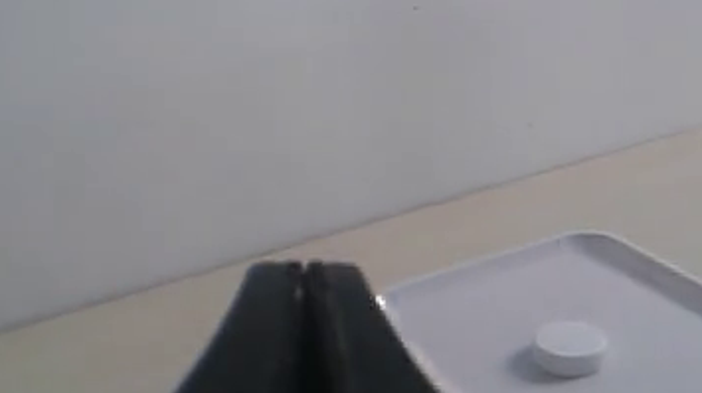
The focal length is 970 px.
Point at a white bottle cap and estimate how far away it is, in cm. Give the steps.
Pixel: (572, 348)
Edges: (534, 349), (606, 349)
Size in pixels = 606 - 534 = 72 px
Real size ≈ 3.9 cm
Depth = focal length · real size / size in pixels = 970 · 3.9 / 72 = 52.5 cm
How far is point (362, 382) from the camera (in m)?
0.088
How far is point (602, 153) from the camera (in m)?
0.840
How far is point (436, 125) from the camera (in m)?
0.767
